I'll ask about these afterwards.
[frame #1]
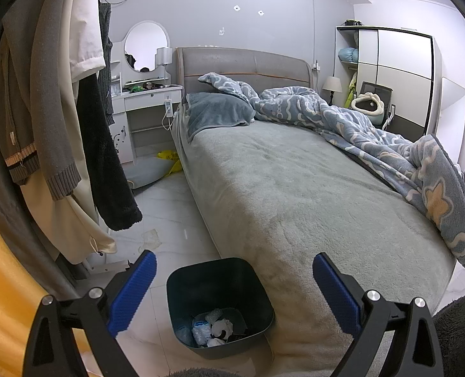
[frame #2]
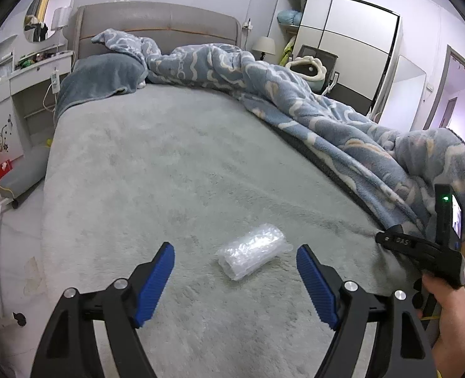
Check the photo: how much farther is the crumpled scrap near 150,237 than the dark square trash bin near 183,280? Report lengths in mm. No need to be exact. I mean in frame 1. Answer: 446mm behind.
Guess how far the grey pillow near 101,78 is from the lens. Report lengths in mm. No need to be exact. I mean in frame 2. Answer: Maybe 535mm.
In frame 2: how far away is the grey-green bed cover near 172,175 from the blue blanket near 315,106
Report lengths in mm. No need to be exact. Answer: Approximately 412mm.
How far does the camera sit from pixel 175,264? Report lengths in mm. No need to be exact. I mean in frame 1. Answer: I'd estimate 776mm.
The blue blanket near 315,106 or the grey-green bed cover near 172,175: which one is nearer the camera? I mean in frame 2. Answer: It looks like the grey-green bed cover is nearer.
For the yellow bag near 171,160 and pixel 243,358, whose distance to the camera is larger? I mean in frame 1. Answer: The yellow bag near 171,160, by depth.
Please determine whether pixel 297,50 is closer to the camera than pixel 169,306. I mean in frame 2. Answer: No.
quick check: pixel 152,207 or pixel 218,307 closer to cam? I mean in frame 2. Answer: It looks like pixel 218,307 is nearer.
